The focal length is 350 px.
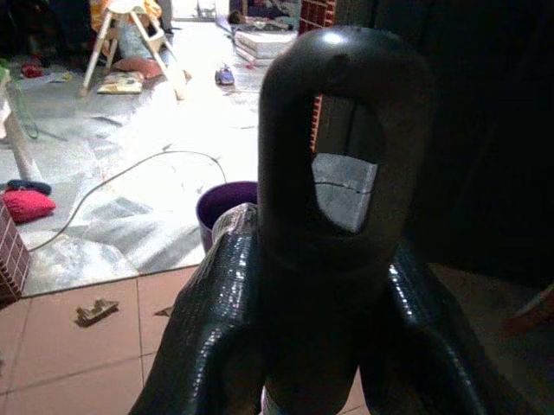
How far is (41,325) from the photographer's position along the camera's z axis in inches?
37.11

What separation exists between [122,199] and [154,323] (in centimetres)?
64.4

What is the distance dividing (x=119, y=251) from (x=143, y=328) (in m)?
0.338

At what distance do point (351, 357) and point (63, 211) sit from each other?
4.949 ft

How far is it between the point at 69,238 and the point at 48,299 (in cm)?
27.1

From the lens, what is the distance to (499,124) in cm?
91.4

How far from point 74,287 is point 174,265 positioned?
29.1 centimetres

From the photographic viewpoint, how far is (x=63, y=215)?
1.321 m

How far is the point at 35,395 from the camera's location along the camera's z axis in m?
0.817

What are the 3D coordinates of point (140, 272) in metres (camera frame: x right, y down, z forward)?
(-0.423, 0.221, 1.114)

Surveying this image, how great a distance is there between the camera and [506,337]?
0.975m

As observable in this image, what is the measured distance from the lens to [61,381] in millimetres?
839

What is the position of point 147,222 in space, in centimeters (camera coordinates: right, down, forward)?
(-47.5, 7.4, 132.1)

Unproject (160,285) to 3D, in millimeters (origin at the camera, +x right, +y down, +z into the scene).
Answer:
(-347, 253, 1076)

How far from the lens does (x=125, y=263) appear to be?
3.758ft

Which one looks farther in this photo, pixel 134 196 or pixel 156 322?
pixel 134 196

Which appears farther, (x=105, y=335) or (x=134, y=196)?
(x=134, y=196)

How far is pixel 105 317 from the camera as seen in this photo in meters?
0.970

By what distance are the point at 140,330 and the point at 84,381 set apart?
0.534 feet

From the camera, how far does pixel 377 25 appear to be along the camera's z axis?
86.1cm

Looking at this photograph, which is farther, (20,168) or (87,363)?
(20,168)
